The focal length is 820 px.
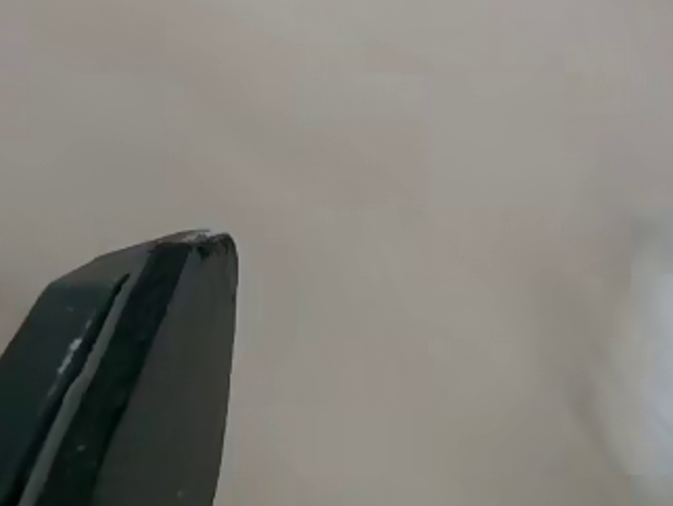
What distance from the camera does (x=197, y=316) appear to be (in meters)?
0.085

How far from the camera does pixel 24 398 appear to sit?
0.065 metres

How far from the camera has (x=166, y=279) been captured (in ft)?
0.260

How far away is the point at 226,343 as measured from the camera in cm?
9.7

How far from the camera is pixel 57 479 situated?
0.060 m

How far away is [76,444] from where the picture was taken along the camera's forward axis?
0.063m

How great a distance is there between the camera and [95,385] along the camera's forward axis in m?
0.066

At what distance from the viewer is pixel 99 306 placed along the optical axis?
7.4cm

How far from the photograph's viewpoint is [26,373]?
2.66 inches
